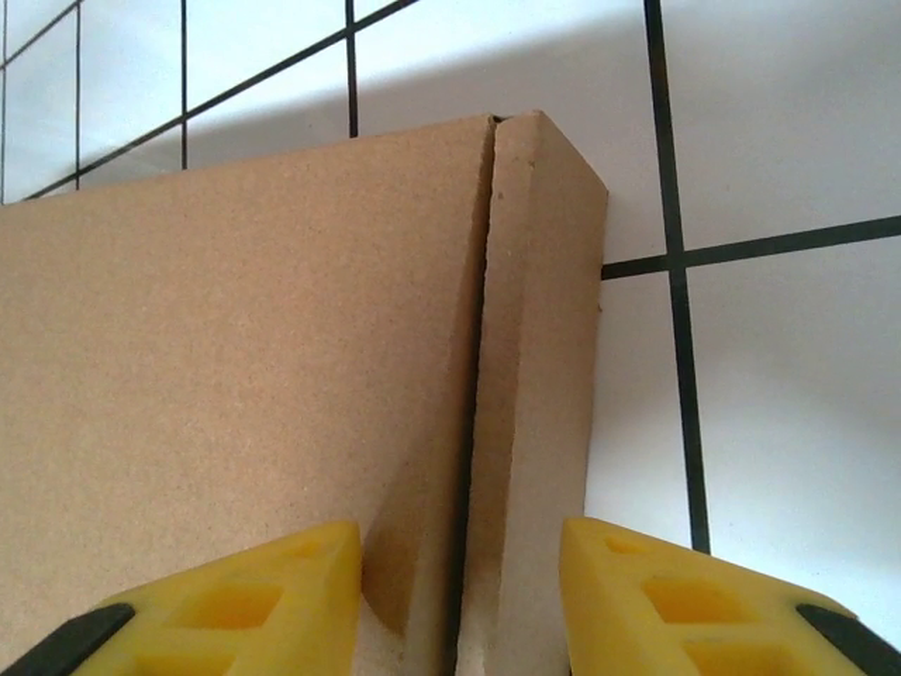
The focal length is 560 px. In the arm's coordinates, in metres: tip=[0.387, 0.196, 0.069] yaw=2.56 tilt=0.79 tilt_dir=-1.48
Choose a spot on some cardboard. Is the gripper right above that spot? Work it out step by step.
Cardboard: pixel (240, 344)
Going straight down, the gripper lands at: (481, 541)
Error right in the picture: about -0.056 m
Error up in the picture: about 0.040 m
Picture right, in the arm's axes = (cos(yaw), sin(yaw)) = (cos(2.56), sin(2.56)) = (-0.836, 0.549)
Picture up, in the arm's axes = (-sin(yaw), cos(yaw)) = (-0.549, -0.836)
Move = error right * picture right + error up * picture up = -0.056 * (-0.836, 0.549) + 0.040 * (-0.549, -0.836) = (0.025, -0.064) m
Goal = tip + move = (0.387, 0.196) + (0.025, -0.064) = (0.412, 0.132) m
Length of the move = sqrt(0.025^2 + (-0.064)^2) = 0.069 m
Lined up (within 0.02 m)? 0.069 >= 0.02, so no
